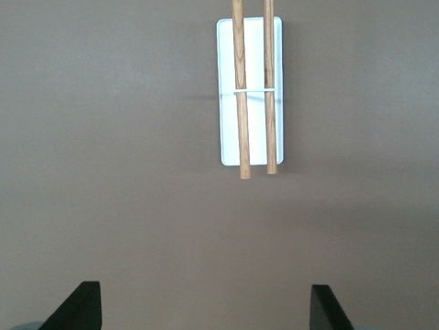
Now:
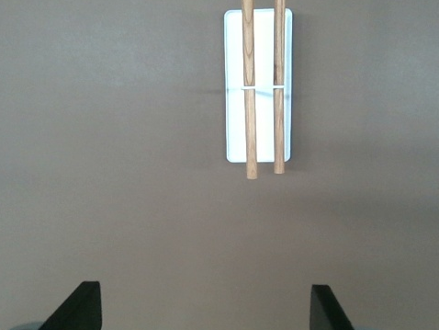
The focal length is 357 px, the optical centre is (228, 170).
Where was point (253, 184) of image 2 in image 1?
[248, 185]
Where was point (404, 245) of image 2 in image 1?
[398, 245]
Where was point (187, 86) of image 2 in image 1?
[182, 93]
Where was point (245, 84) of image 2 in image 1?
[237, 87]
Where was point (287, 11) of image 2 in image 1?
[277, 19]
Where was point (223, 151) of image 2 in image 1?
[218, 154]
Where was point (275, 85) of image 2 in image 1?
[266, 88]
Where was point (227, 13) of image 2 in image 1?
[219, 22]
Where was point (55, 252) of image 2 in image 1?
[54, 258]
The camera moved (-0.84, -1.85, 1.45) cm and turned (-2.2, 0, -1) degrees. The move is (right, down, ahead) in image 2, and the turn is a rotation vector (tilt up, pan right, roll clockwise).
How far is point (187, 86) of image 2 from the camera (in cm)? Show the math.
In image 1: (182, 93)
Lens distortion: small
Corrected for the turn = (182, 93) rotated by (2.2, 0, 1) degrees = (183, 78)
Shift in y = 78 - 86 = -8 px, too small to triangulate
Depth: about 58.7 cm
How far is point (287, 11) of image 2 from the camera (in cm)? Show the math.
In image 1: (277, 19)
Lens distortion: small
Corrected for the turn = (277, 19) rotated by (2.2, 0, 1) degrees = (281, 3)
Shift in y = 3 - 11 = -8 px, too small to triangulate
Depth: about 55.0 cm
